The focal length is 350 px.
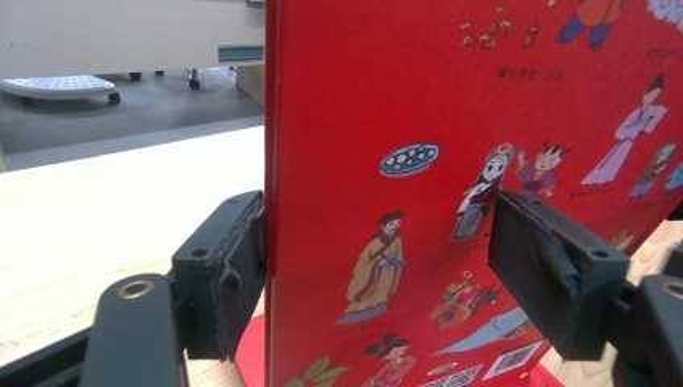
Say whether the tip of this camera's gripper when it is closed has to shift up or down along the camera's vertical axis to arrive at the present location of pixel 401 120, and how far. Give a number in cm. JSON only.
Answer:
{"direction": "up", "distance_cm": 2.3}

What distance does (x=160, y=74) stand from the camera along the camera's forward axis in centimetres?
205.6

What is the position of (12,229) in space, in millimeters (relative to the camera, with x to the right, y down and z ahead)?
(-277, 30, 292)

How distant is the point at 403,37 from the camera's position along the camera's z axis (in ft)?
0.211

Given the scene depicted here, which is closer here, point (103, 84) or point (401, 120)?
point (401, 120)

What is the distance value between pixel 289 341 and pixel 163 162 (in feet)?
1.213

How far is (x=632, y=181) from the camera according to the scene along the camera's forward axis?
0.422ft

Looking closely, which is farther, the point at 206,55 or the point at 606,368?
the point at 206,55

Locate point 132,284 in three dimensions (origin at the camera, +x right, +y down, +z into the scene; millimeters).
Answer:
(-38, 17, 64)

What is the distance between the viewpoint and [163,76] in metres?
2.057

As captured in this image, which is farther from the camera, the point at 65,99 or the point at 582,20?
the point at 65,99

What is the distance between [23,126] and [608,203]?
6.204 feet

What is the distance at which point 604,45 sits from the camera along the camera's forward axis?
82 mm

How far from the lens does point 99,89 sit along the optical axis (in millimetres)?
1621

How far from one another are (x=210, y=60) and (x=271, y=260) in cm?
157.3

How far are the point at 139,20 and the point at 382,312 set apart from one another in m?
1.470

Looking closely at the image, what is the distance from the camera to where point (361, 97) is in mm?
68

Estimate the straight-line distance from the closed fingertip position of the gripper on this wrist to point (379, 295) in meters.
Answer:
0.025

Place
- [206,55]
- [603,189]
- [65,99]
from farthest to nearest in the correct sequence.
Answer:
[65,99] → [206,55] → [603,189]

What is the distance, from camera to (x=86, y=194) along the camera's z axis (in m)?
0.341

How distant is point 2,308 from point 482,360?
0.314 m

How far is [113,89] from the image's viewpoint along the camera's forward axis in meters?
1.666

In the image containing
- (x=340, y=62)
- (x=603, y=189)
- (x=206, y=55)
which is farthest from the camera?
(x=206, y=55)

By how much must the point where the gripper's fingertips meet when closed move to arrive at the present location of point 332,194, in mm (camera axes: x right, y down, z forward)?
(-12, -7, -34)

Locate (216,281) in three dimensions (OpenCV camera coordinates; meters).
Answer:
(-0.024, 0.016, 0.066)

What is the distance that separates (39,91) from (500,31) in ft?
6.464

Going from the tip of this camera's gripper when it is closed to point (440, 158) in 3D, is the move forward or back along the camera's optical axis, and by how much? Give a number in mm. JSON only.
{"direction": "back", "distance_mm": 30}
